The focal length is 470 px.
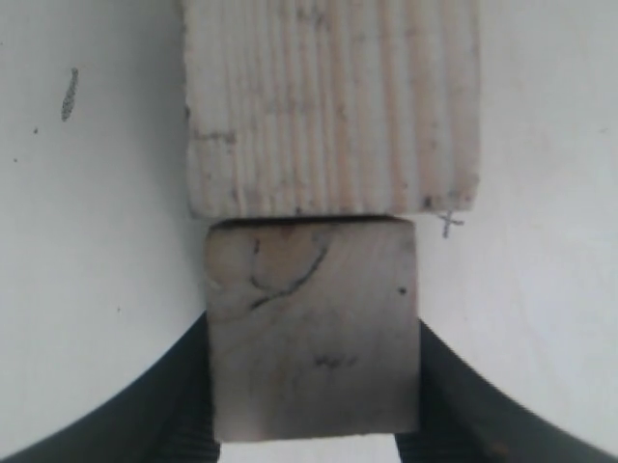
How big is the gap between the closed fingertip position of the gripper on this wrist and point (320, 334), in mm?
38

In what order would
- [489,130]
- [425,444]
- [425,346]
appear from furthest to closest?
[489,130]
[425,346]
[425,444]

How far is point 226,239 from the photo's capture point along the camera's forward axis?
83 mm

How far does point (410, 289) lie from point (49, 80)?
11.2 cm

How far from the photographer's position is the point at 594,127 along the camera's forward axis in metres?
0.134

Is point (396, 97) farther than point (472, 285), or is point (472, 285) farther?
point (472, 285)

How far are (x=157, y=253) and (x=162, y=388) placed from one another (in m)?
0.062

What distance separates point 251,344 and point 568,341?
0.322 ft

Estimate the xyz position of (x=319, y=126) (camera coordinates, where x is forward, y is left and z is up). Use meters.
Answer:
(0.081, -0.002, 0.015)

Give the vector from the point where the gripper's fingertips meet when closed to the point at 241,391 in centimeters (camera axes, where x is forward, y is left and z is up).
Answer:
(-3.7, 1.1, 0.1)

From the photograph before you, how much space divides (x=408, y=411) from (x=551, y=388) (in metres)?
0.074

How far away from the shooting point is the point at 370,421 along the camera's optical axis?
71 millimetres

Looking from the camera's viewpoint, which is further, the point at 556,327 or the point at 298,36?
the point at 556,327

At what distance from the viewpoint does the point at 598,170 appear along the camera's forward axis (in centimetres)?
13.4

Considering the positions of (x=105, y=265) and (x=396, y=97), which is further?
(x=105, y=265)

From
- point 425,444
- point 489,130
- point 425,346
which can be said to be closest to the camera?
point 425,444

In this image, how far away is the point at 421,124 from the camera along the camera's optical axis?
0.269ft

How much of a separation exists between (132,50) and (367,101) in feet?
0.268

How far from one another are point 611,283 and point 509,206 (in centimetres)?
3.6

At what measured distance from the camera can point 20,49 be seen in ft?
0.430

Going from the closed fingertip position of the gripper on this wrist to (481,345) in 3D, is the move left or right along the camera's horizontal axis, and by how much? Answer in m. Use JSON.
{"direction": "right", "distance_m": 0.049}

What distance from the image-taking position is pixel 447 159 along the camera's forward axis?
83 millimetres

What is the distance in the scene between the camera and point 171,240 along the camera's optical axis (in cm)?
13.4

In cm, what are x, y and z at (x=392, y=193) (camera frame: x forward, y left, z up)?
(8.2, -1.5, 0.3)

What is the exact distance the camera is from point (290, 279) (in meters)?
0.083

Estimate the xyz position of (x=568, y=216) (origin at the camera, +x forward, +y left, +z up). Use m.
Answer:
(0.134, -0.073, -0.001)
